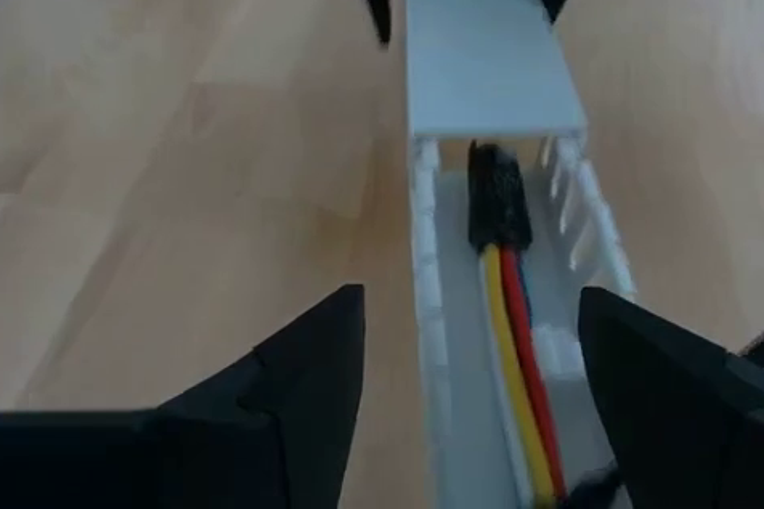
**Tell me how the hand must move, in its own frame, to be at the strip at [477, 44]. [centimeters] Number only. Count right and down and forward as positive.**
0.9, -5.0, 8.5

